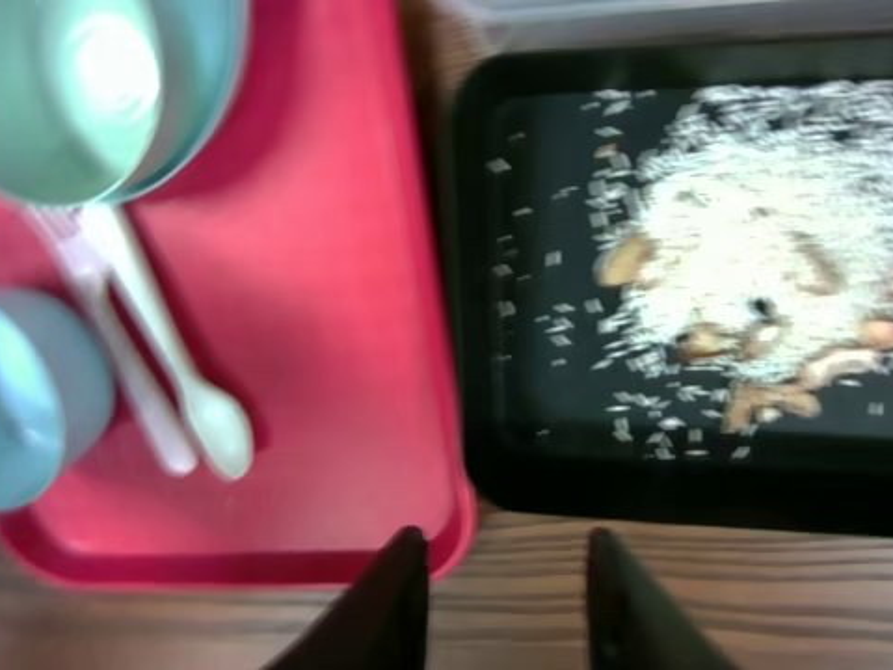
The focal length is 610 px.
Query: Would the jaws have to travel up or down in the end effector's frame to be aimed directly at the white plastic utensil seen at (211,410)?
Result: It's down in the gripper's frame.
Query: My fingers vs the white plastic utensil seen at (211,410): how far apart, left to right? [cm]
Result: Should be 15.3cm left.
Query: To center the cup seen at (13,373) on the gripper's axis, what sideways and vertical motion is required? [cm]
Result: It's 27.9cm left and 8.9cm down in the gripper's frame.
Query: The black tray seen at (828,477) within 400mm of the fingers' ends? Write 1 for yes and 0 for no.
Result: 1
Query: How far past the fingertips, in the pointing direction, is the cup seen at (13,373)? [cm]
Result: About 22.4cm along the axis.
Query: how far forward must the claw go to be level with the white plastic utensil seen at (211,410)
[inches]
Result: 7.6in ahead.
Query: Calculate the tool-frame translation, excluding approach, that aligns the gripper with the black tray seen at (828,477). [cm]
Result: You'd move 14.6cm right and 10.1cm down.
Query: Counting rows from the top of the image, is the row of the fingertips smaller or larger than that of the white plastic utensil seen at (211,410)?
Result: The row number is larger for the fingertips.
